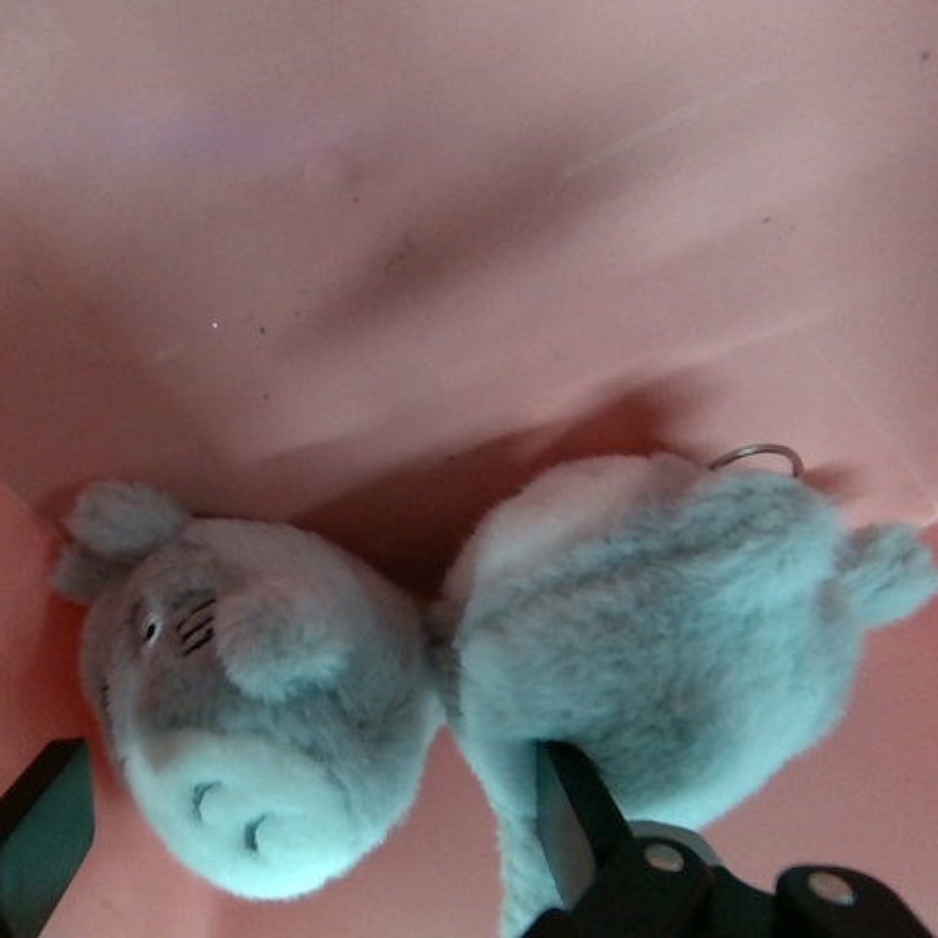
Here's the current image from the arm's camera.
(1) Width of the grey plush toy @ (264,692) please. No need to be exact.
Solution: 3 inches
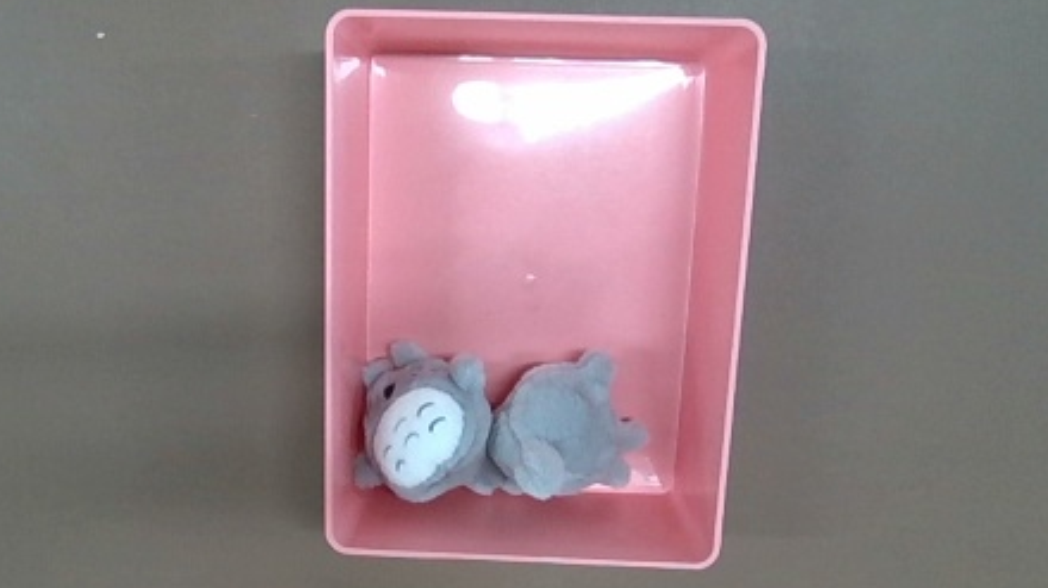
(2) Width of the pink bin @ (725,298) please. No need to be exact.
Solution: 10 inches
